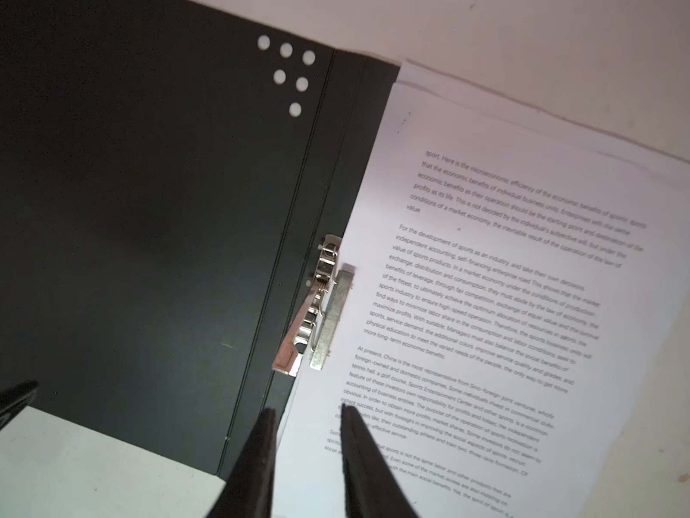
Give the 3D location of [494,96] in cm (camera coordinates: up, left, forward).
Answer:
(9.2, -8.8, 19.0)

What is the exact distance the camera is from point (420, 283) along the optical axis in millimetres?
207

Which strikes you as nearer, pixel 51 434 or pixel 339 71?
pixel 339 71

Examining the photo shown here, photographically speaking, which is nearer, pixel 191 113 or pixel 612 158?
pixel 191 113

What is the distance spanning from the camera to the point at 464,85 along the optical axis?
0.616 feet

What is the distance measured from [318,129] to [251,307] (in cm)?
12.4

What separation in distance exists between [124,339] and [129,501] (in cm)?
14.1

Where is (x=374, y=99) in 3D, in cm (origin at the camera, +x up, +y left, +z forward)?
(9.4, -1.7, 18.6)

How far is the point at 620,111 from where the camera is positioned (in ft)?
0.655

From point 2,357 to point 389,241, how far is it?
0.317 meters

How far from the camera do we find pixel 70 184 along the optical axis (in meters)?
0.182

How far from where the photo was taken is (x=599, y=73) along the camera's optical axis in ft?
0.640

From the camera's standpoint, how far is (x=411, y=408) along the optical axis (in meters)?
0.222

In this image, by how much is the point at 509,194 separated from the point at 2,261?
366 mm

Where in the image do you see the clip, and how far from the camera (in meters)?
(321,309), 0.204 meters

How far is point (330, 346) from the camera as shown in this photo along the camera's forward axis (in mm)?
210

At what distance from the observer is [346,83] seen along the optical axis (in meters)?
0.184
